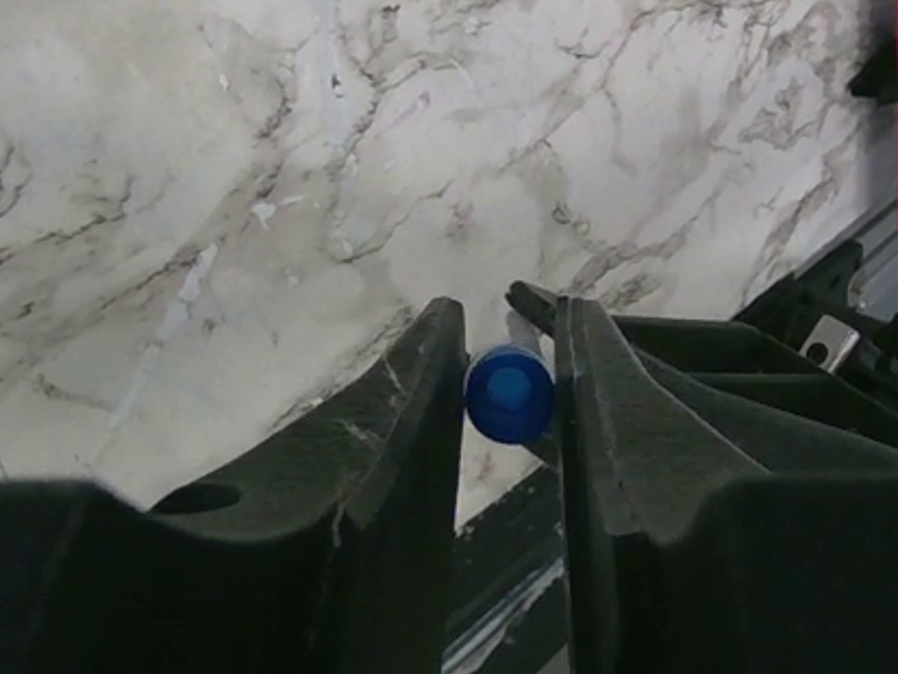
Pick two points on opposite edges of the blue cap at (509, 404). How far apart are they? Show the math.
Physical size ≈ 1.4 cm
Edges: (509, 346), (509, 442)
Apparent size = 442 − 346 = 96 px
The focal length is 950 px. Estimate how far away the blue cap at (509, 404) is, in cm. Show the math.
Distance = focal length × physical size / apparent size = 950 × 1.4 / 96 = 13.9 cm
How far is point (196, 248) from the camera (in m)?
0.277
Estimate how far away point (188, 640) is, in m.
0.040
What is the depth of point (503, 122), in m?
0.365
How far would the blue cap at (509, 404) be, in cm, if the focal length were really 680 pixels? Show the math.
Distance = focal length × physical size / apparent size = 680 × 1.4 / 96 = 9.9 cm
